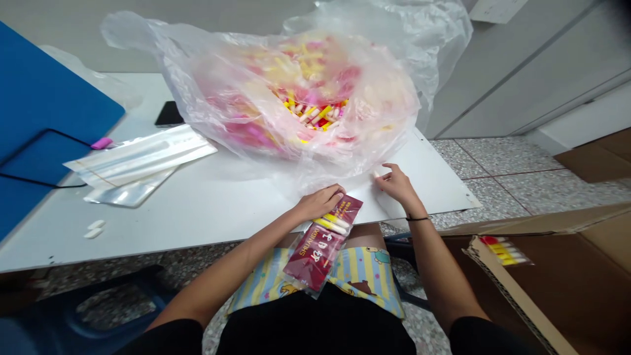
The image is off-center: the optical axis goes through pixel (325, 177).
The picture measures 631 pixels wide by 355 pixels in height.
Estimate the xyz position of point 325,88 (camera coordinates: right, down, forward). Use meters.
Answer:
(0.001, -0.317, 0.417)

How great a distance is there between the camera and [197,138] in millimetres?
404

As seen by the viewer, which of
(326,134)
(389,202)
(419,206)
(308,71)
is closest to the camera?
(419,206)

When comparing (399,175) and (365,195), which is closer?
(399,175)

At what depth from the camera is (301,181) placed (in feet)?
1.00

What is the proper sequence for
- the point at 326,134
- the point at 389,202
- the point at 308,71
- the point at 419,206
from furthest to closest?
the point at 308,71 > the point at 389,202 > the point at 326,134 > the point at 419,206

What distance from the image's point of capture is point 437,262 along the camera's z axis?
253 mm

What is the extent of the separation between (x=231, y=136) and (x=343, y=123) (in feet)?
0.76

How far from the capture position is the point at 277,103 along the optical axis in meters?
0.33

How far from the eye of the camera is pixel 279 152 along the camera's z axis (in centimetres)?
36.3

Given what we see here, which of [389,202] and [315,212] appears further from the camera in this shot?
[389,202]

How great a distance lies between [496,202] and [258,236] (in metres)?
1.86

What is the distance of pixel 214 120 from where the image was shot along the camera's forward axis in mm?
266

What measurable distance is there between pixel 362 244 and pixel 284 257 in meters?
0.20

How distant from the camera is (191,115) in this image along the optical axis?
0.836ft

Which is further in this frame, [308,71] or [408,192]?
[308,71]

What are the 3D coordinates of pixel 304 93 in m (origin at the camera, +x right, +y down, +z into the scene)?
(-0.054, -0.286, 0.401)

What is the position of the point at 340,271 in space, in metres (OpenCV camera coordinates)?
(0.037, 0.296, 0.366)

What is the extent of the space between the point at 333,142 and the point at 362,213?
22.4 centimetres

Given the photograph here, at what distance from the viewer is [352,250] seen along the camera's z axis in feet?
1.28

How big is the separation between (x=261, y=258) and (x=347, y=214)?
191mm

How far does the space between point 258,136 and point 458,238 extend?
1.827 ft

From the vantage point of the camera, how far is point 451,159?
4.855ft
